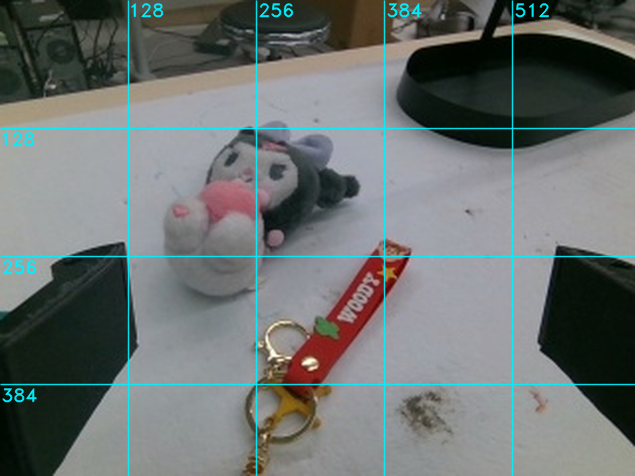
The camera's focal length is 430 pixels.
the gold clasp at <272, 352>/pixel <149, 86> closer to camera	the gold clasp at <272, 352>
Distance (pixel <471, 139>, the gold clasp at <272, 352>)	26 centimeters
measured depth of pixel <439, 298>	24 centimeters
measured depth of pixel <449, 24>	225 centimeters
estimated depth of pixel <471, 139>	37 centimeters
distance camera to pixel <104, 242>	24 centimeters
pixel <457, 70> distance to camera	49 centimeters
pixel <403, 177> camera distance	33 centimeters
